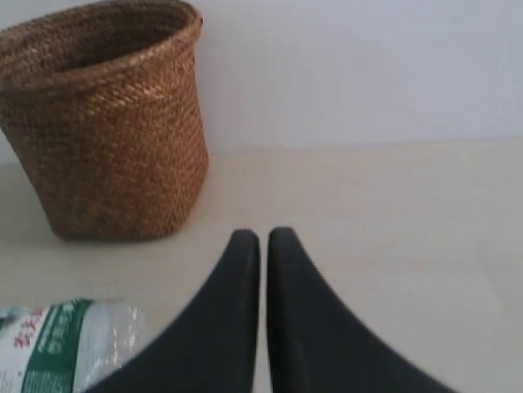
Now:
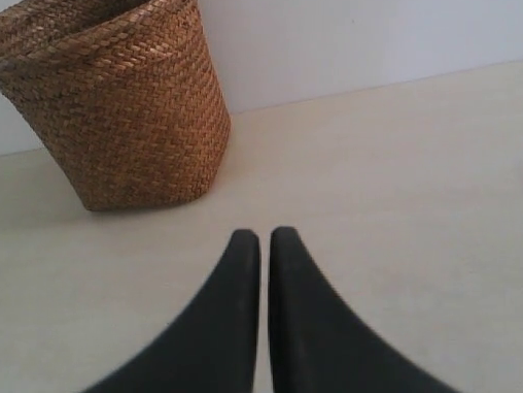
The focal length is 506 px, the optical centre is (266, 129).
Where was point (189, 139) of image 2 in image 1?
[168, 178]
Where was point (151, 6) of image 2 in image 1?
[152, 52]
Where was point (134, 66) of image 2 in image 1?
[126, 105]
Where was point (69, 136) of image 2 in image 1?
[51, 163]
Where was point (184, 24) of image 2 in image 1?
[179, 69]
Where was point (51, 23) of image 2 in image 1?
[46, 47]
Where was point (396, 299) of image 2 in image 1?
hidden
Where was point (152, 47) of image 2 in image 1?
[146, 89]
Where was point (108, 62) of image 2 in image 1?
[102, 98]
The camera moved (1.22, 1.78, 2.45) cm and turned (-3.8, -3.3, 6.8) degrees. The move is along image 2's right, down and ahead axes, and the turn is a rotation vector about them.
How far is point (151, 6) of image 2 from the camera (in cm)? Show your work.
Match in image 1: (152, 52)
Lens distortion: small
With the camera's turn undone = (152, 52) rotated by (3.8, 3.3, -6.8) degrees = (171, 31)
Parallax in y = 31 − 6 = 25 px
Pixels from centre = 31 − 129 = -98 px
Depth = (focal length × move down − pixels from centre × move ahead) ÷ parallax = (506 × 1.78 − (-98) × 2.45) ÷ 25 = (900.68 − (-240.1)) ÷ 25 = 1140.78 ÷ 25 = 45.6 cm
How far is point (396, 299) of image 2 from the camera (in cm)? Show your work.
Match in image 1: hidden, so can't triangulate
Depth ≈ 41.2 cm
